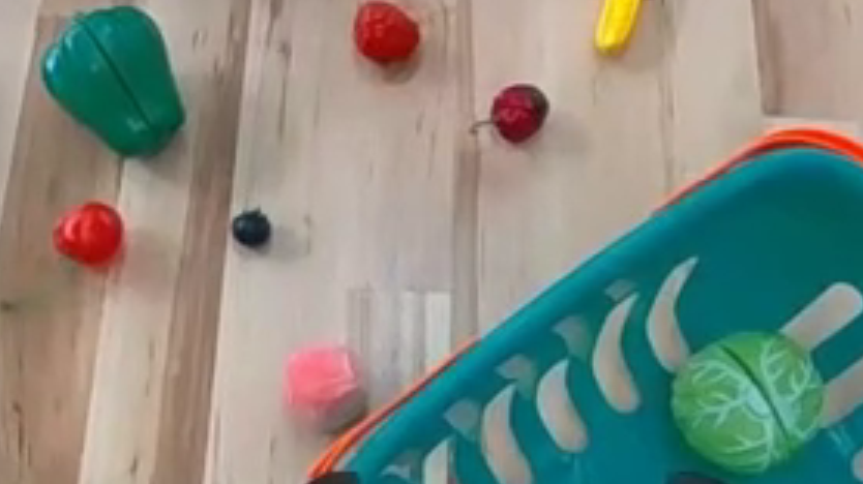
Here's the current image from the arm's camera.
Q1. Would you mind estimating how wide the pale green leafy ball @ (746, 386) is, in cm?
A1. The pale green leafy ball @ (746, 386) is approximately 5.2 centimetres in width.

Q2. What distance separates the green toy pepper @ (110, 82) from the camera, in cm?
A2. The green toy pepper @ (110, 82) lies at roughly 37.1 centimetres from the camera.

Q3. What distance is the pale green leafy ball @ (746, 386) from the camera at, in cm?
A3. The z-distance from the camera to the pale green leafy ball @ (746, 386) is 35.6 centimetres.

